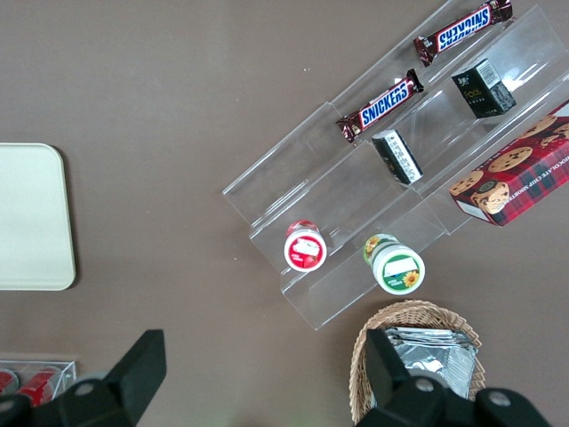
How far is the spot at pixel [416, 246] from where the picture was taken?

52.3 centimetres

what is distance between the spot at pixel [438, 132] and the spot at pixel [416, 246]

19.9 centimetres

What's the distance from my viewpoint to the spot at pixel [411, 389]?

9.9 centimetres

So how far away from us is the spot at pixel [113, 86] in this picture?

56.2 centimetres

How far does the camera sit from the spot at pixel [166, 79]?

56.0 centimetres

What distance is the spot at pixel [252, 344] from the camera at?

65.2 centimetres

